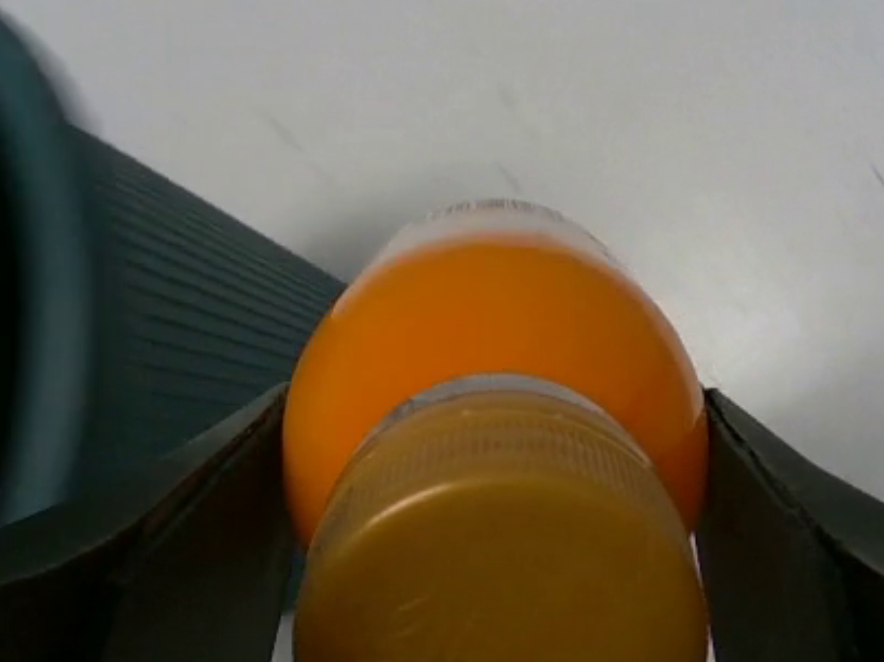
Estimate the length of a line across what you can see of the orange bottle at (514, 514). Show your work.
True span ≈ 5.5 cm
Endpoints: (292, 514), (696, 514)
Span in pixels = 696 - 292 = 404 px
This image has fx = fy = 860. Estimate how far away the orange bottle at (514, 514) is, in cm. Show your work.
Depth = focal length · true span / span in pixels = 860 · 5.5 / 404 = 11.7 cm
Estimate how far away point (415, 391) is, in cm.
10.6
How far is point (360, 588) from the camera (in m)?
0.08
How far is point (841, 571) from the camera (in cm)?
7.6
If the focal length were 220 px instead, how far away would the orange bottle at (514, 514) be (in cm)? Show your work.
Depth = focal length · true span / span in pixels = 220 · 5.5 / 404 = 3.0 cm
